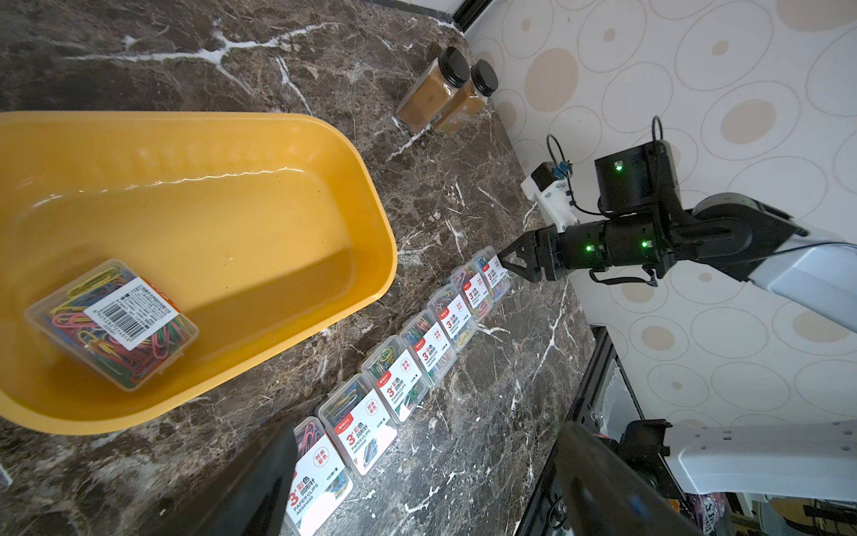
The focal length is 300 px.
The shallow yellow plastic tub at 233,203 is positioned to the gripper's left.
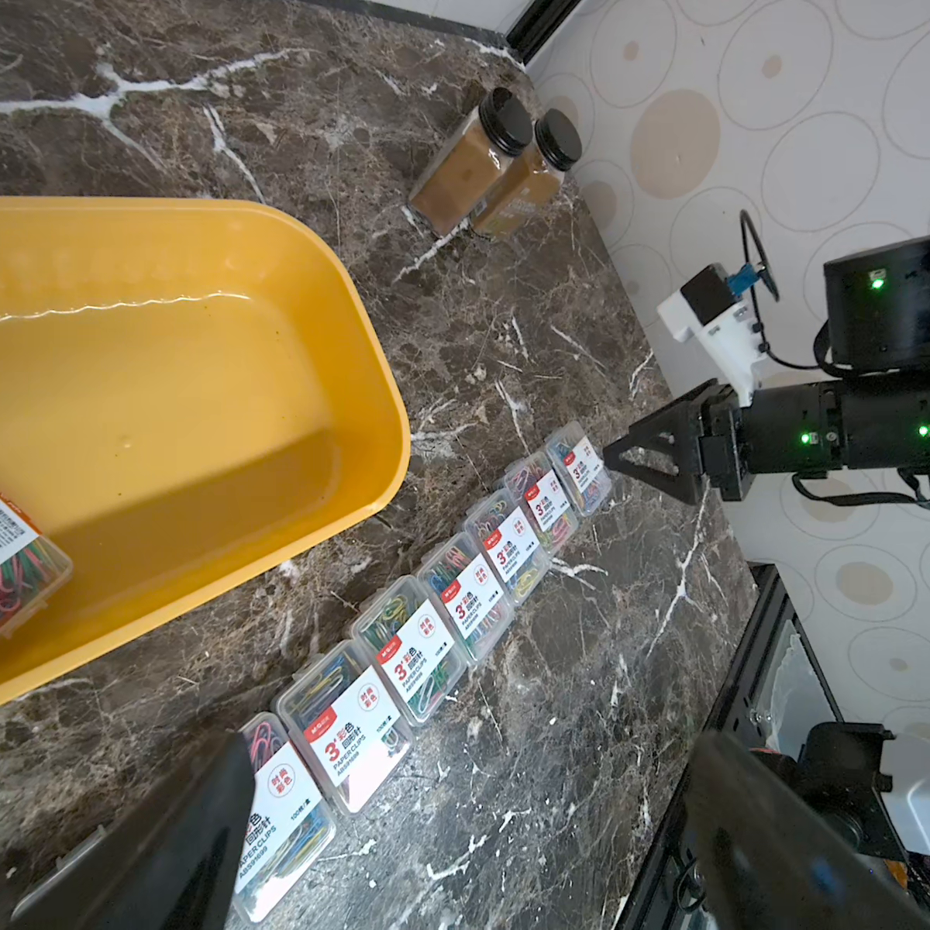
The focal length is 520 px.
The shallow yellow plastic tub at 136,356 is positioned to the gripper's left.
